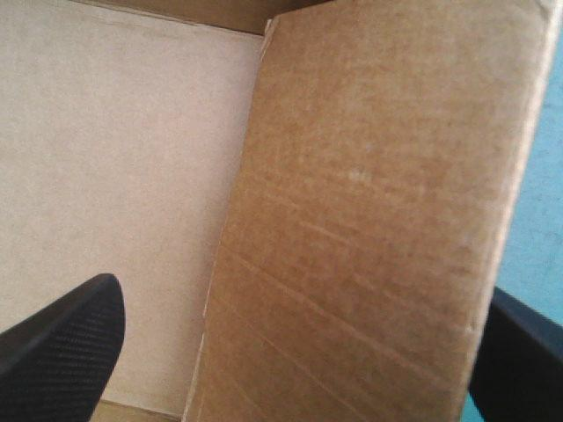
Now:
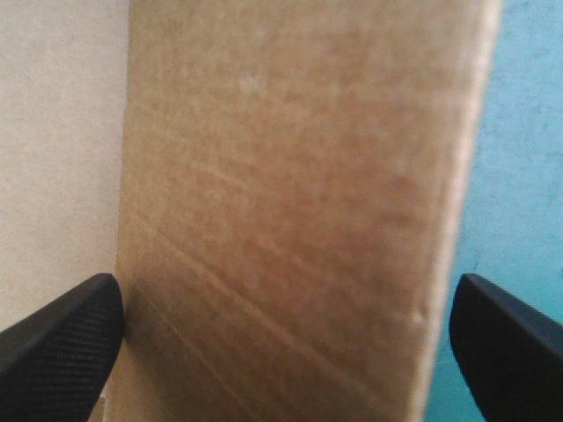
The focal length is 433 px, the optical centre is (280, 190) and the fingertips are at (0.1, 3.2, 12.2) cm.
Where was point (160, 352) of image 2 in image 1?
[254, 361]
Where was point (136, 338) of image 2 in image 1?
[231, 351]
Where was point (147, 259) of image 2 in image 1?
[246, 289]
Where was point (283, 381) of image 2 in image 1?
[369, 374]
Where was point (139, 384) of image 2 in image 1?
[228, 390]
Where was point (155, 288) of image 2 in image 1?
[253, 312]
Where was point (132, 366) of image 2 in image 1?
[223, 373]
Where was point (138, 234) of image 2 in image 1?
[239, 270]
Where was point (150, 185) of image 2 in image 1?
[257, 234]
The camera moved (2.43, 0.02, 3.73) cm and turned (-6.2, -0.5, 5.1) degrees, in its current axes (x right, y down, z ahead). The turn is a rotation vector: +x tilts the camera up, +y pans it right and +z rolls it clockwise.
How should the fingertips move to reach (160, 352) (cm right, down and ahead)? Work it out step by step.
Same point in image 1: (254, 361)
Lens distortion: small
Without the rotation = (254, 361) rotated by (6.2, 0.5, -5.1) degrees = (271, 310)
Disparity in x = 271 − 160 = 111 px
Pixels from centre = 271 − 280 = -9 px
Depth = (focal length × move right − pixels from centre × move ahead) ÷ disparity = (433 × 2.43 − (-9) × 3.73) ÷ 111 = (1052.19 − (-33.57)) ÷ 111 = 1085.76 ÷ 111 = 9.8 cm
Right of the camera = (x − centre x) × depth ÷ focal length = (160 − 280) × 9.8 ÷ 433 = -2.7 cm
Down from the camera = (y − centre y) × depth ÷ focal length = (352 − 190) × 9.8 ÷ 433 = 3.7 cm
Offset = (right, down, depth) − fingertips = (-2.7, 3.7, 9.8) − (0.1, 3.2, 12.2) = (-2.8, 0.5, -2.4) cm
Is that point where the fingertips would close? maybe
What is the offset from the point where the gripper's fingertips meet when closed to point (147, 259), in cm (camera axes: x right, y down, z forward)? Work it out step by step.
Same point in image 1: (246, 289)
Lens distortion: small
Without the rotation = (246, 289) rotated by (6.2, 0.5, -5.1) degrees = (257, 243)
Disparity in x = 257 − 147 = 110 px
Pixels from centre = 257 − 280 = -23 px
Depth = (focal length × move right − pixels from centre × move ahead) ÷ disparity = (433 × 2.43 − (-23) × 3.73) ÷ 110 = (1052.19 − (-85.79)) ÷ 110 = 1137.98 ÷ 110 = 10.3 cm
Right of the camera = (x − centre x) × depth ÷ focal length = (147 − 280) × 10.3 ÷ 433 = -3.2 cm
Down from the camera = (y − centre y) × depth ÷ focal length = (259 − 190) × 10.3 ÷ 433 = 1.6 cm
Offset = (right, down, depth) − fingertips = (-3.2, 1.6, 10.3) − (0.1, 3.2, 12.2) = (-3.3, -1.6, -1.9) cm
Is that point where the fingertips would close? no
